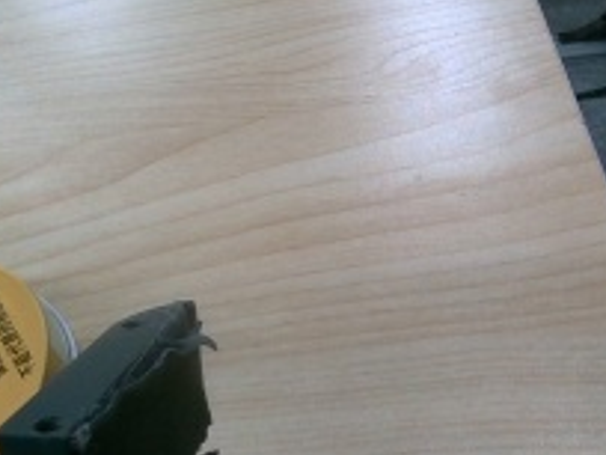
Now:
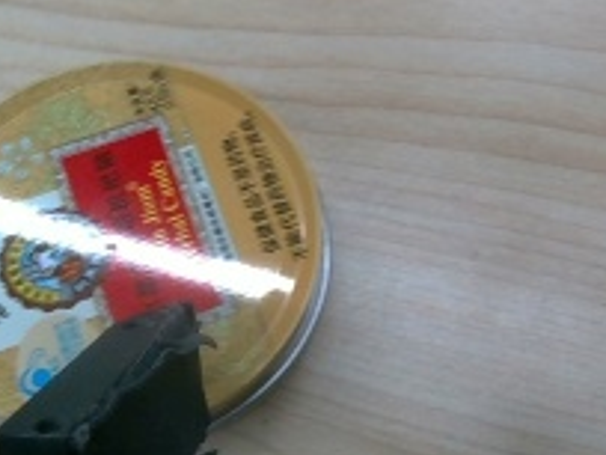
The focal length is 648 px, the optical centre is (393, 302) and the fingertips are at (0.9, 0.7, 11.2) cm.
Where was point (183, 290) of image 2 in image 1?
out of view
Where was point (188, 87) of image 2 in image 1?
out of view
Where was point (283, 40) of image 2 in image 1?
[61, 233]
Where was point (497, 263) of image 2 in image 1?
[280, 341]
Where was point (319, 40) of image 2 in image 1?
[92, 223]
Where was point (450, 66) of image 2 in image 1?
[211, 204]
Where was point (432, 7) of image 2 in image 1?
[190, 168]
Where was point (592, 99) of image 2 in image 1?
[343, 185]
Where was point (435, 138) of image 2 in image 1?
[204, 261]
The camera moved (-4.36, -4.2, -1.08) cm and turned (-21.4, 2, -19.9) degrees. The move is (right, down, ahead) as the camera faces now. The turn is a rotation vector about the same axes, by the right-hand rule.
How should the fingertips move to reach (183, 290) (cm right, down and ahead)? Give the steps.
In image 1: out of view, so can't triangulate
Depth ≈ 10.8 cm
Right of the camera = (x - centre x) * depth / focal length = (183 - 393) * 10.8 / 648 = -3.5 cm
Down from the camera = (y - centre y) * depth / focal length = (290 - 302) * 10.8 / 648 = -0.2 cm
Offset = (right, down, depth) - fingertips = (-3.5, -0.2, 10.8) - (0.9, 0.7, 11.2) = (-4.4, -0.9, -0.4) cm
Would the fingertips close on that exact spot? maybe
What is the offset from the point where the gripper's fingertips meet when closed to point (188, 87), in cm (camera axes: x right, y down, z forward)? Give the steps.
In image 1: out of view, so can't triangulate
Depth ≈ 11.8 cm
Right of the camera = (x - centre x) * depth / focal length = (188 - 393) * 11.8 / 648 = -3.7 cm
Down from the camera = (y - centre y) * depth / focal length = (87 - 302) * 11.8 / 648 = -3.9 cm
Offset = (right, down, depth) - fingertips = (-3.7, -3.9, 11.8) - (0.9, 0.7, 11.2) = (-4.6, -4.6, 0.6) cm
Would the fingertips close on that exact spot? no
